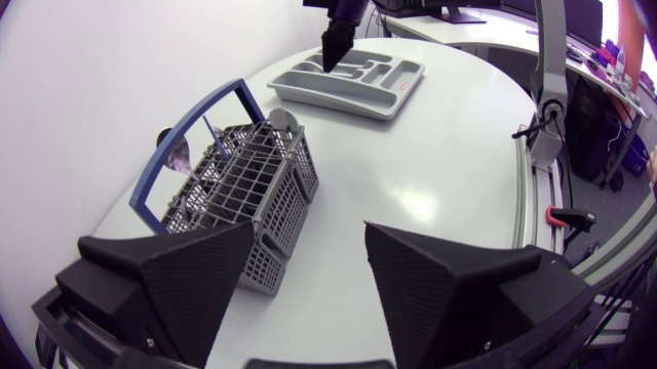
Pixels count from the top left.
From this vantage point, how far off is the point at x=450, y=182 in centimetres? Reply in plain English.
The point at x=450, y=182 lies at roughly 34.0 centimeters from the camera.
How far back from the lens is the point at x=357, y=310 in centimetres? Reply in plain English.
In camera coordinates, the point at x=357, y=310 has a depth of 24.8 centimeters.
I want to know how far the point at x=241, y=232 is from the camera. Use centimetres. Reply in plain English.
The estimated depth of the point at x=241, y=232 from the camera is 9.2 centimeters.
Figure out whether the point at x=368, y=90 or the point at x=476, y=217 is nearer the camera. Reply in plain English.
Measured from the camera, the closer of the point at x=476, y=217 and the point at x=368, y=90 is the point at x=476, y=217.
I'd like the distance from the camera to the point at x=168, y=197. Use centimetres. Reply in plain English.
Relative to the camera, the point at x=168, y=197 sits at a depth of 46.7 centimeters.
Kindly provide the distance between the point at x=241, y=232 and the point at x=476, y=217. Use centimetres. Reply in plain English.
Measured in 3D, the distance from the point at x=241, y=232 to the point at x=476, y=217 is 33.7 centimeters.
Checking: how far is the point at x=469, y=76 from my camera right now in centimetres? Reply in plain English.
The depth of the point at x=469, y=76 is 54.8 centimeters.
